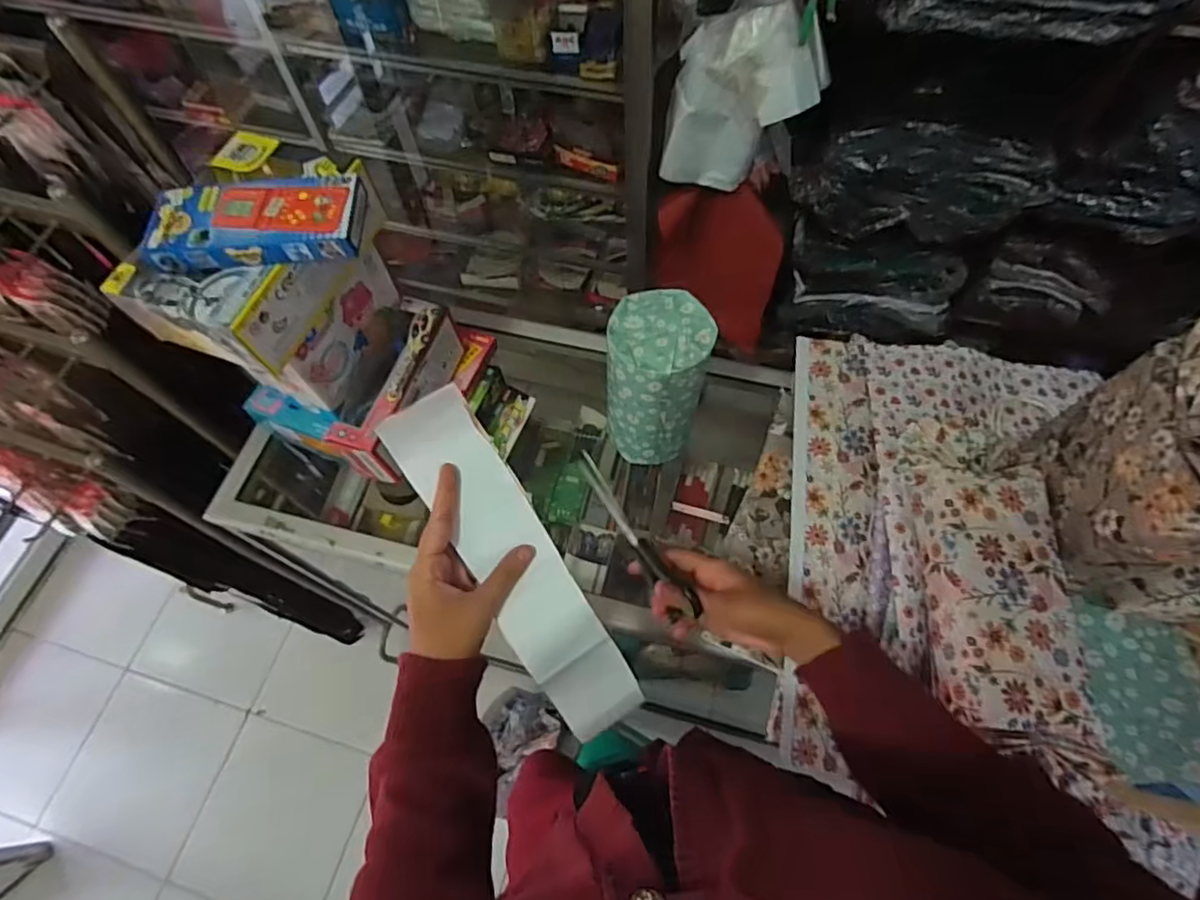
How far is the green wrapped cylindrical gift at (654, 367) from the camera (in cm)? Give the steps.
Edges: (663, 289), (659, 465)
Actual span ≈ 19.8 cm
Span in pixels = √((663 − 659)² + (465 − 289)²) = 176 px
Focal length ≈ 620 px
Depth = focal length × actual span ÷ span in pixels = 620 × 19.8 ÷ 176 = 69.8 cm
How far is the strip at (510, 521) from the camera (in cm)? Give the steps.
Edges: (414, 404), (615, 724)
Actual span ≈ 26.6 cm
Span in pixels = √((615 − 414)² + (724 − 404)²) = 378 px
Depth = focal length × actual span ÷ span in pixels = 620 × 26.6 ÷ 378 = 43.6 cm
